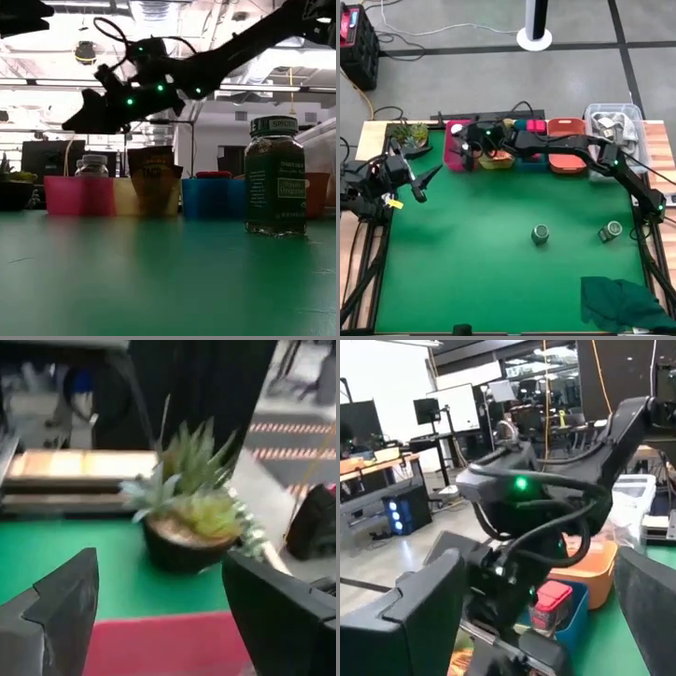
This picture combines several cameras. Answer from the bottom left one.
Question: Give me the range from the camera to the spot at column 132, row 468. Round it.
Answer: 47 centimetres

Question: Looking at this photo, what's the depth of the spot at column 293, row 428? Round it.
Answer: 320 centimetres

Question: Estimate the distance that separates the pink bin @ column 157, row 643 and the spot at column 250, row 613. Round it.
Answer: 13 centimetres

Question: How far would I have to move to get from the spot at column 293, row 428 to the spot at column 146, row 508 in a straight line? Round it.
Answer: 329 centimetres

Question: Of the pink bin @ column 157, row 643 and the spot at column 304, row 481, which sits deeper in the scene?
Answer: the spot at column 304, row 481

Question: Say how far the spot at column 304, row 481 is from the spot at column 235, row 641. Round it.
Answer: 233 centimetres

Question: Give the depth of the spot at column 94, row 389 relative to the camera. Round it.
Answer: 123 centimetres

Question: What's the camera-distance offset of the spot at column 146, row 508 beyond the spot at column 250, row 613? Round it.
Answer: 19 centimetres

